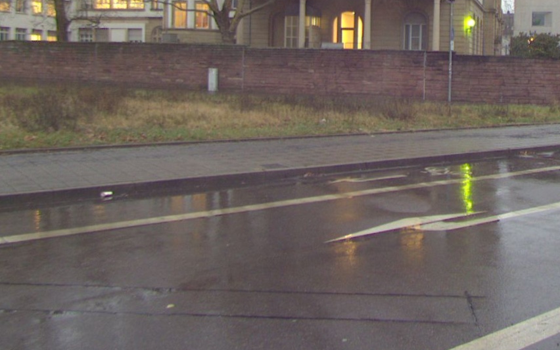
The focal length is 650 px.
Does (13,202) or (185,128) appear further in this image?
(185,128)

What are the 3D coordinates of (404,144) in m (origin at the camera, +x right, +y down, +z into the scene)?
(2.54, -0.58, 13.13)

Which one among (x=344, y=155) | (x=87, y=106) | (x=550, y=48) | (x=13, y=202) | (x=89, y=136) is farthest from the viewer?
(x=550, y=48)

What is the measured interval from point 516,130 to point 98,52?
26.6 m

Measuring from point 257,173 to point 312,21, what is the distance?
33.7 meters

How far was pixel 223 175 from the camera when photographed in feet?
31.6

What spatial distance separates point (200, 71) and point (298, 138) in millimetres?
21427

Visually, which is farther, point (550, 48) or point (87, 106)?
point (550, 48)

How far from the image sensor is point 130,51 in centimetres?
3569

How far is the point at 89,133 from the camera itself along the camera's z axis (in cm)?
1233

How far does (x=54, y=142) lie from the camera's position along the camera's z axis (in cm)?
1141

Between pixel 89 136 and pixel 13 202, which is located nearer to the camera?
pixel 13 202

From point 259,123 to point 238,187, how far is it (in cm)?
597

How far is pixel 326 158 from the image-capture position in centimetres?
1105

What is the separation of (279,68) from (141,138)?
2068 centimetres

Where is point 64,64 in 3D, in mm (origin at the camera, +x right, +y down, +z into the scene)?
(-12025, -6089, 37940)

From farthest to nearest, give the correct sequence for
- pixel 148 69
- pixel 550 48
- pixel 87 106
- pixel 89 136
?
pixel 148 69 > pixel 550 48 > pixel 87 106 > pixel 89 136

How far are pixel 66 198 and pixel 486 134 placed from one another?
33.0ft

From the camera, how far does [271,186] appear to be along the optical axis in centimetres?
907

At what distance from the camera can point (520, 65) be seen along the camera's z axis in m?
29.0

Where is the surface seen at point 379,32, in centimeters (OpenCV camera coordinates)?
(672, -917, 4284)

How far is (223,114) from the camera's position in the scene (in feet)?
53.5

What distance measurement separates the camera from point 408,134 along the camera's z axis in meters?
14.7
